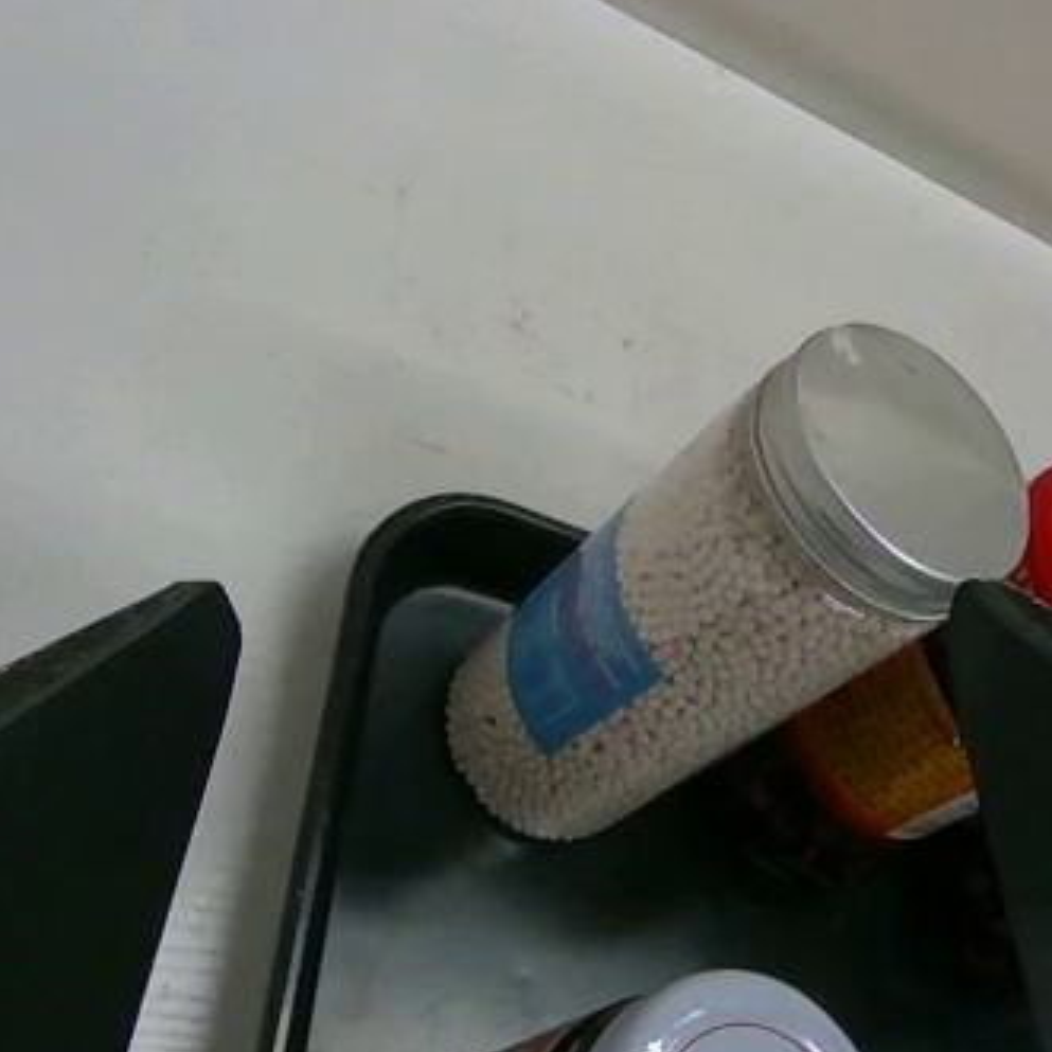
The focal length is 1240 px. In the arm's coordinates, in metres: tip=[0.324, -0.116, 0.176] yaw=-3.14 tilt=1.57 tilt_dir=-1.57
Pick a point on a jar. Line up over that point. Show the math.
Jar: at (815, 532)
Spot straight below the gripper: (182, 975)
Gap right in the image ≈ 0.058 m
Gap up in the image ≈ 0.048 m
Image right, in the arm's axes = (cos(yaw), sin(yaw)) = (cos(-3.14), sin(-3.14)) = (-1.000, -0.002)
Image up, in the arm's axes = (-sin(yaw), cos(yaw)) = (0.002, -1.000)
Move = gap right * image right + gap up * image up = 0.058 * (-1.000, -0.002) + 0.048 * (0.002, -1.000) = (-0.058, -0.048) m
Goal = tip + move = (0.324, -0.116) + (-0.058, -0.048) = (0.266, -0.164) m
Distance to move = sqrt((-0.058)^2 + (-0.048)^2) = 0.075 m
Lined up to begin with (within 0.02 m)? 0.075 >= 0.02, so no
